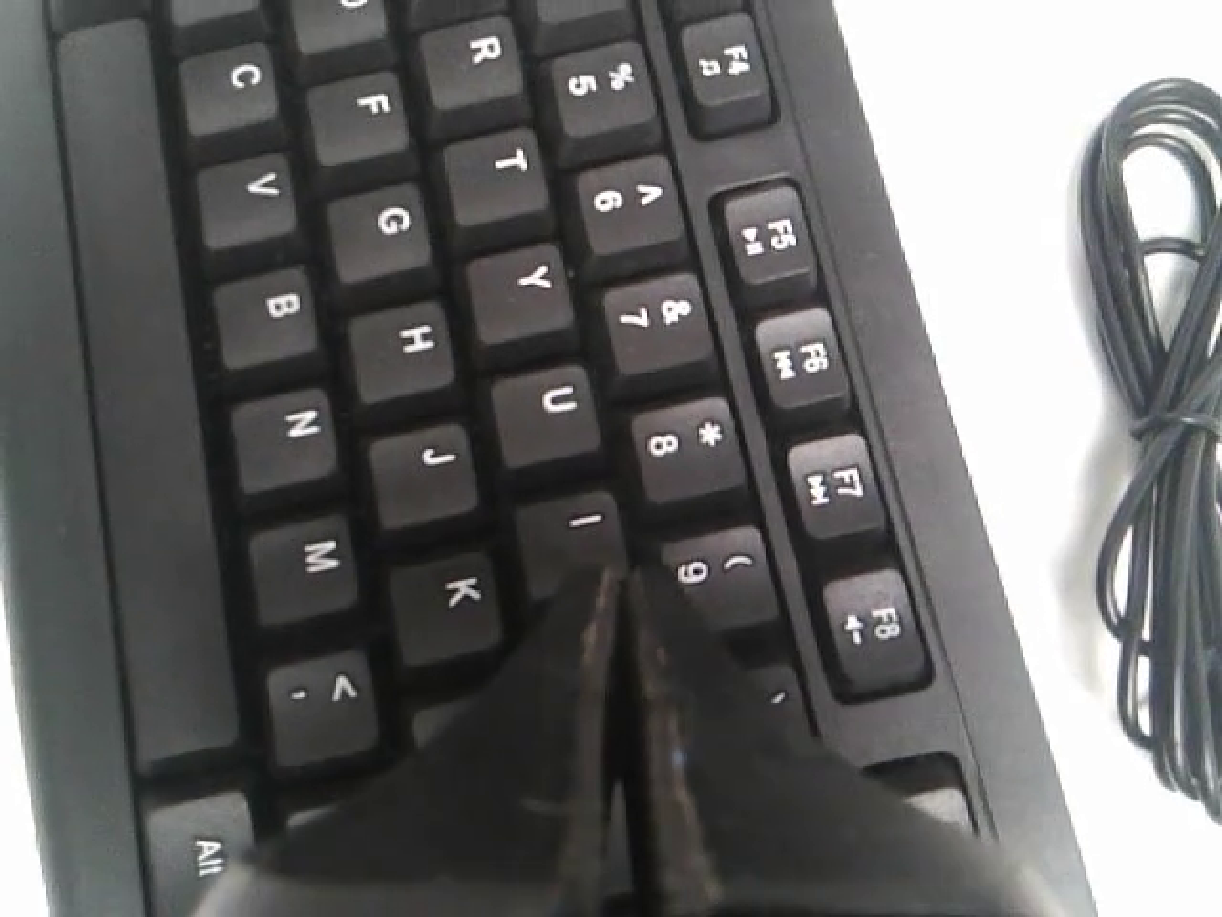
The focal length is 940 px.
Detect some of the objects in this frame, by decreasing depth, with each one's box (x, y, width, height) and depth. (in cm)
black coiled cable: [1079, 80, 143, 741]; 14.1 cm
black keyboard: [0, 0, 1090, 917]; 13.9 cm

